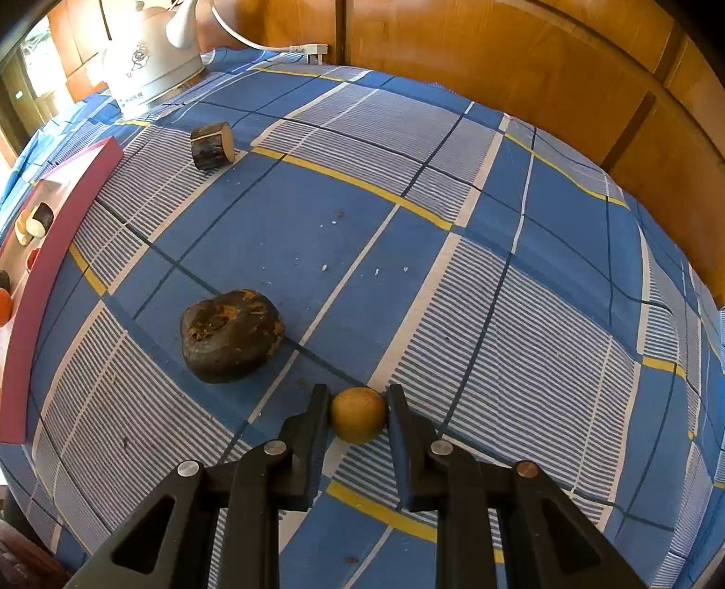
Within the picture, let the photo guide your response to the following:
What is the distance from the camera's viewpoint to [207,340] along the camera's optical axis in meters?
0.102

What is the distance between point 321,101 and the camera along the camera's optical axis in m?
0.236

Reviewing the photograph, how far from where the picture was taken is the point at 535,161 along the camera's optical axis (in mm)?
217

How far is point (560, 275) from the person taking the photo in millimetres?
160

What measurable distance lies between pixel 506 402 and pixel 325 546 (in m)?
0.111

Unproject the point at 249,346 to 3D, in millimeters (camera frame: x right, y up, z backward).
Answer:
(-43, -19, -102)

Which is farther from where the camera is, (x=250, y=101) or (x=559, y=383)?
(x=250, y=101)

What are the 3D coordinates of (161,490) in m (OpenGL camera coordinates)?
(-0.054, -0.051, -0.049)

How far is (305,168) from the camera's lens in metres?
0.188

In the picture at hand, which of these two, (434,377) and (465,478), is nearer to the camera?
(465,478)

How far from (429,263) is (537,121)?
0.946ft

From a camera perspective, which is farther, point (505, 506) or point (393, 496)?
point (393, 496)

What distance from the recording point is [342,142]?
0.202 meters

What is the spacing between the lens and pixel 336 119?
22.0 cm

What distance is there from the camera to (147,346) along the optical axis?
0.124 m

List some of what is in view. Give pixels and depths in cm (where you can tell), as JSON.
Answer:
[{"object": "wooden wall panelling", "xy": [504, 51]}, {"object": "white ceramic electric kettle", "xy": [151, 60]}, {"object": "large dark brown lumpy fruit", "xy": [231, 334], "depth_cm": 10.3}, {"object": "small round yellowish-brown fruit", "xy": [357, 414], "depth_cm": 10.4}]

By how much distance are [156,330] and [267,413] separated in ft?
0.262

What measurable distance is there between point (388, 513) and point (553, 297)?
0.506 feet
